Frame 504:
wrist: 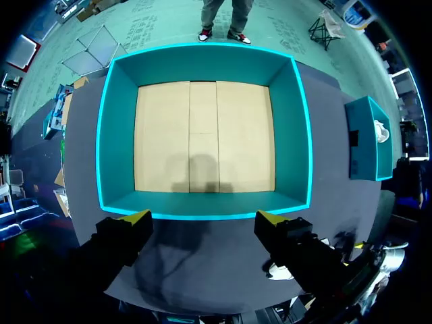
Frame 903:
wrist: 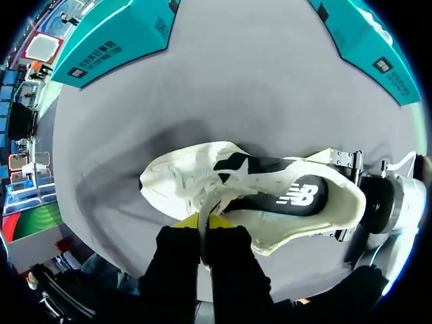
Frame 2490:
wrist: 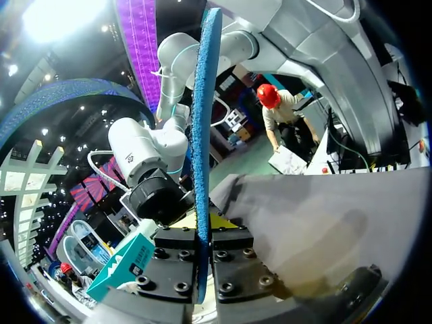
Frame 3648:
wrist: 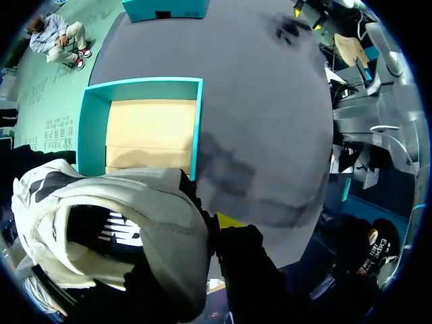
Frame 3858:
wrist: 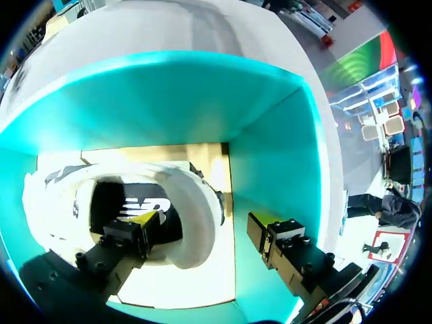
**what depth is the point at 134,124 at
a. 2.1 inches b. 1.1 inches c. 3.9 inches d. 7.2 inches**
c

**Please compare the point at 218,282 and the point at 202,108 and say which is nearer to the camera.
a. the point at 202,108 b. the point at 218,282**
a

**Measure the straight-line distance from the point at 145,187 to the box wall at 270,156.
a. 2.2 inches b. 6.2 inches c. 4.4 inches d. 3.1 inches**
c

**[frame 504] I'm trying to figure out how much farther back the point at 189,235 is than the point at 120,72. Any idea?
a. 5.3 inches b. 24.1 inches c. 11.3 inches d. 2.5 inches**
a

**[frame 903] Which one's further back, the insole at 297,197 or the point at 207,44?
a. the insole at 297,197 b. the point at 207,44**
b

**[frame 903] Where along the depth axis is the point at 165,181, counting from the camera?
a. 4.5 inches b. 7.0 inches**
b

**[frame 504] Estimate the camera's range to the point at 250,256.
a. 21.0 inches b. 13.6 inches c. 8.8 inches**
b

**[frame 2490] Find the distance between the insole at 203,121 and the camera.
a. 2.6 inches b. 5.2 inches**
a

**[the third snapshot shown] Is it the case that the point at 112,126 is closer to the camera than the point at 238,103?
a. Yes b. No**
a

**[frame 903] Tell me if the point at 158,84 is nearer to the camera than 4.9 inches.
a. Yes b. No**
b

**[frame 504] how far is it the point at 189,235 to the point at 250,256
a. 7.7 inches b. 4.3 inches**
a

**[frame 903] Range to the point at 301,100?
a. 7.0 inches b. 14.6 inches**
a

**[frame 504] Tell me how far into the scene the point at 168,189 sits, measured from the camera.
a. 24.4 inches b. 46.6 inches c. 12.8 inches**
c

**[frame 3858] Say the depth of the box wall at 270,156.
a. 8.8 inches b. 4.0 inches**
b

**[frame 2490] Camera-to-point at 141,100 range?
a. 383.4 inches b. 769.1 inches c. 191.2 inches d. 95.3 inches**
c

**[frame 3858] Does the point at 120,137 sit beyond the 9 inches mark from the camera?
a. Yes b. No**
b

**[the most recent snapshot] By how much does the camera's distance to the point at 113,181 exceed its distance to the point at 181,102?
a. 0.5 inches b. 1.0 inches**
b

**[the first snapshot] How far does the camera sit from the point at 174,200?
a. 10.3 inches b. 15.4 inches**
a

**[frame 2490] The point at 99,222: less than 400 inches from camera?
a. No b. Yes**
b

